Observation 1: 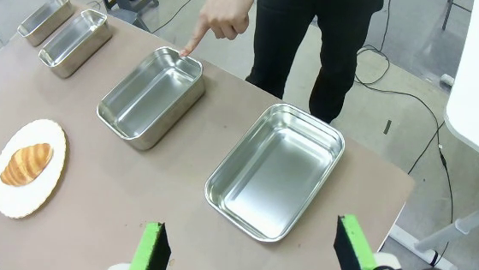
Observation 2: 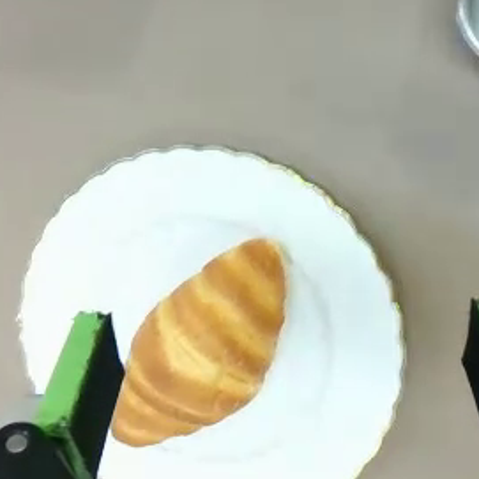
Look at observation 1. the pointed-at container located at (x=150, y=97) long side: 0.191 metres
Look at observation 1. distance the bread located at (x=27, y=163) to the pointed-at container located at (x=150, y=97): 0.279 metres
